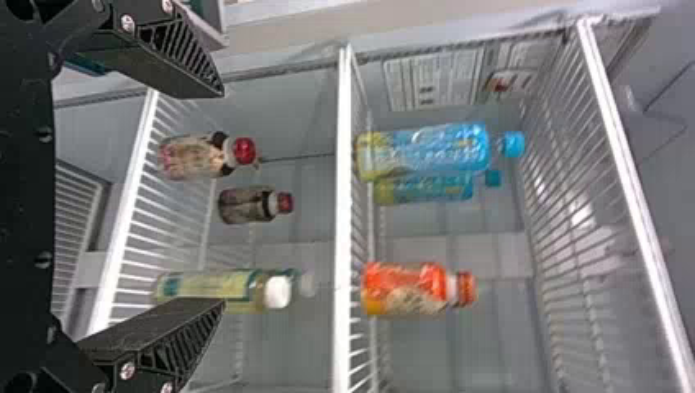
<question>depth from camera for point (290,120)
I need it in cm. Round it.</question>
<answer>65 cm</answer>
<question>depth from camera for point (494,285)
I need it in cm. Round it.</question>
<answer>66 cm</answer>
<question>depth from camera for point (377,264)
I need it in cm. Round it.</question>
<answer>43 cm</answer>
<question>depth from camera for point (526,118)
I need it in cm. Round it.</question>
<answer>64 cm</answer>
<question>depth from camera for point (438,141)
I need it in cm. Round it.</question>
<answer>43 cm</answer>
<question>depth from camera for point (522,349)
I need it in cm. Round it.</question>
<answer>63 cm</answer>
